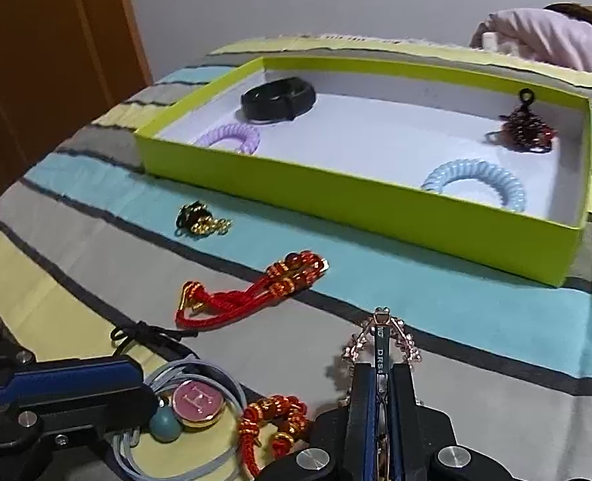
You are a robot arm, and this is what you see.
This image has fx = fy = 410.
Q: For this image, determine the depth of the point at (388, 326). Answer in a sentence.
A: The depth at the point at (388, 326) is 13.9 centimetres.
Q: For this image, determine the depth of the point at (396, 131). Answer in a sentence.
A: The depth at the point at (396, 131) is 26.5 centimetres.
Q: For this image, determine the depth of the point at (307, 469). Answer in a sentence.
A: The depth at the point at (307, 469) is 7.3 centimetres.
